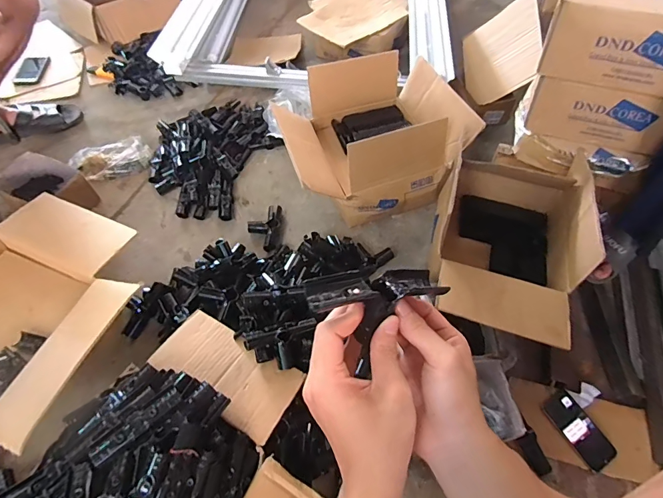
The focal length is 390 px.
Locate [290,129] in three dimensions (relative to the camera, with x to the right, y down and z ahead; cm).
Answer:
(-10.0, -29.3, 97.1)

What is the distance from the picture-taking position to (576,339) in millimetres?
891

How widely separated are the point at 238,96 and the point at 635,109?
1.19 m

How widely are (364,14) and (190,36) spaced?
24.66 inches

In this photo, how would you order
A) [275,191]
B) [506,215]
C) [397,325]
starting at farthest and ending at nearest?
[275,191] > [506,215] > [397,325]

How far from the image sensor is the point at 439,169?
1031mm

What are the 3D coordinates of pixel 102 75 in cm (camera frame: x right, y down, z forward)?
(-80.9, -61.8, 143.1)

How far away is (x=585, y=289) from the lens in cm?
92.2

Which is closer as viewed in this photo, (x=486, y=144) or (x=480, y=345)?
(x=480, y=345)

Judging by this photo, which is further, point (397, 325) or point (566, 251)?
point (566, 251)

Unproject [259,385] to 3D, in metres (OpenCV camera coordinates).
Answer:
(-0.127, 0.243, 0.711)

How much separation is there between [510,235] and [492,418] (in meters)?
0.48

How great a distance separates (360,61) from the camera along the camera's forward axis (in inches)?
43.40

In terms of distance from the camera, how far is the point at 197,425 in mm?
594

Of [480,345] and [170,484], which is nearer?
[170,484]

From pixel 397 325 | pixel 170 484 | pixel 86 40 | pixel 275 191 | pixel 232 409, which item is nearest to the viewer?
pixel 397 325

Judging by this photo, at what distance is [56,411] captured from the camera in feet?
2.55

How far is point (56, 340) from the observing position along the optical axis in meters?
0.74

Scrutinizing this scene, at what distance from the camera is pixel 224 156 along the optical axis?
1153 millimetres

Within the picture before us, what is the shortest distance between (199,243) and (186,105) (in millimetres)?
596

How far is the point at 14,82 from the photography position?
1399 mm

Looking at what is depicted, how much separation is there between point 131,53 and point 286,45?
577mm

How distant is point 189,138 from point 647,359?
4.214 feet
